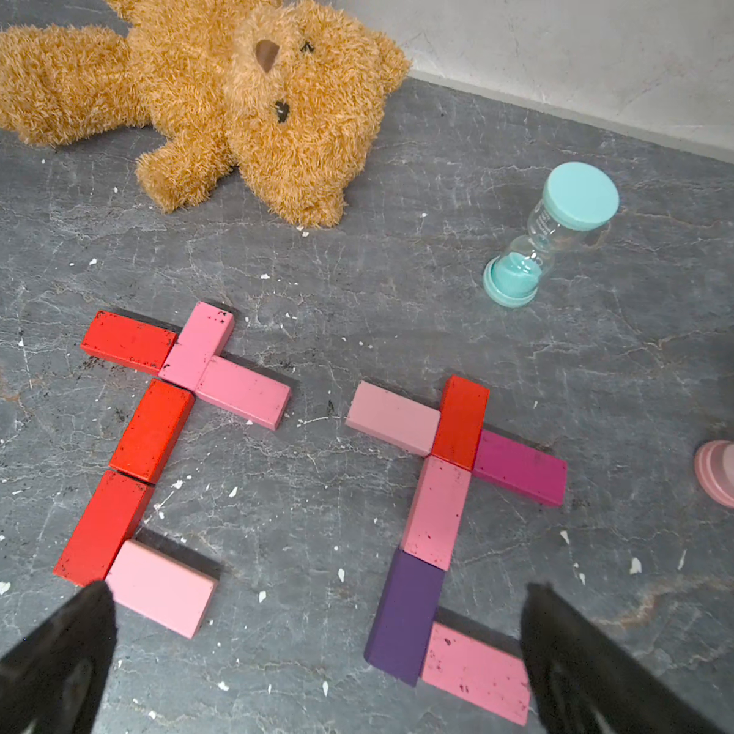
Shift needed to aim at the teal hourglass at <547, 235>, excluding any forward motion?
Move 14.6 cm right and 3.9 cm up.

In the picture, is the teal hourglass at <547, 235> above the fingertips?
Yes.

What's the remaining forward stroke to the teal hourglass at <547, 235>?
Approximately 21.9 cm.

